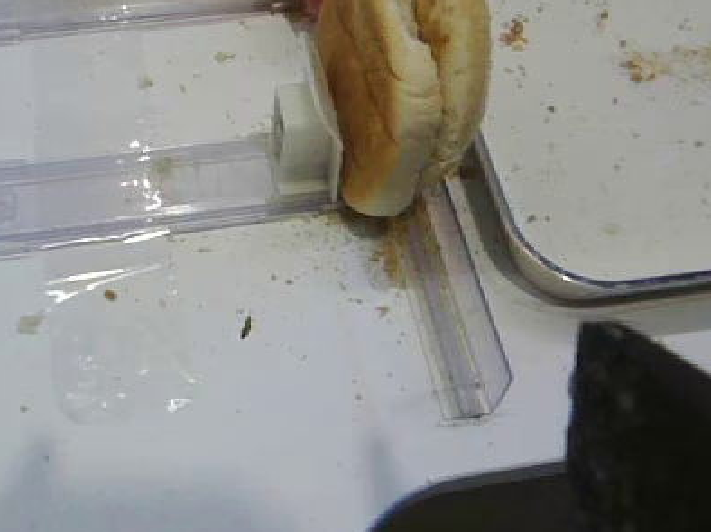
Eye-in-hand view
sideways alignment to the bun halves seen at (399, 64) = 4.4cm to the right
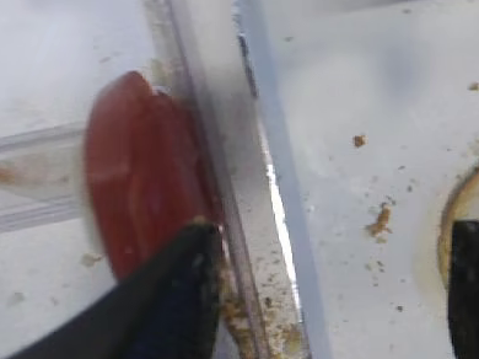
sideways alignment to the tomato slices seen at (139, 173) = 5.5cm to the left
